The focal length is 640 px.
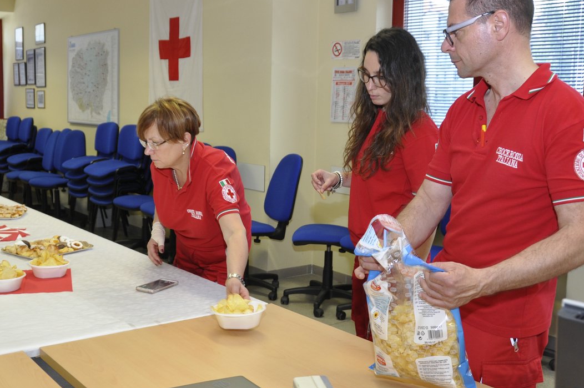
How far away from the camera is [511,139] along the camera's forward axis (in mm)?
1628

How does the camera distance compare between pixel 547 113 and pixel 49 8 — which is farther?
pixel 49 8

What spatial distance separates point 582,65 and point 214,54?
3.05m

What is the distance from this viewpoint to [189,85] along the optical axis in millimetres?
6032

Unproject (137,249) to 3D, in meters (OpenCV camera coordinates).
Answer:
(-1.48, 0.53, 6.07)

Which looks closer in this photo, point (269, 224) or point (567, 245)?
point (567, 245)

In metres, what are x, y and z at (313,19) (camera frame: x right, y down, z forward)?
(0.17, -1.39, 5.21)

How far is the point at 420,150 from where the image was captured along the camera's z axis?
249 cm

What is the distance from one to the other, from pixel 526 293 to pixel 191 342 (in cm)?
88

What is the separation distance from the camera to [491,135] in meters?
1.68

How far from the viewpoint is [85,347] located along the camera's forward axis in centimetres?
166

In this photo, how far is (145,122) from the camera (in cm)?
230

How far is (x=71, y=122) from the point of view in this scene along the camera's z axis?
806cm

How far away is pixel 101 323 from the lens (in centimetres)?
185

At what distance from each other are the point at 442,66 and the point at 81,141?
441 centimetres

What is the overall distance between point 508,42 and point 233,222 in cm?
107

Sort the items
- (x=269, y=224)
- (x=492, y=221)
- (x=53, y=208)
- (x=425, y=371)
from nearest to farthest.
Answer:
(x=425, y=371) < (x=492, y=221) < (x=269, y=224) < (x=53, y=208)

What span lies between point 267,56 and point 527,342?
378 cm

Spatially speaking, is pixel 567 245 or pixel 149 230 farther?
pixel 149 230

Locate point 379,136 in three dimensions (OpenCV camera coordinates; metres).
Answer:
(0.34, -0.23, 2.57)

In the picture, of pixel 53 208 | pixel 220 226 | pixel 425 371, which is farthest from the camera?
pixel 53 208

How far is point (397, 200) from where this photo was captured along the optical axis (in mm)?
2584

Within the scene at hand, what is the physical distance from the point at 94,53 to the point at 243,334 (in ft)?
21.1
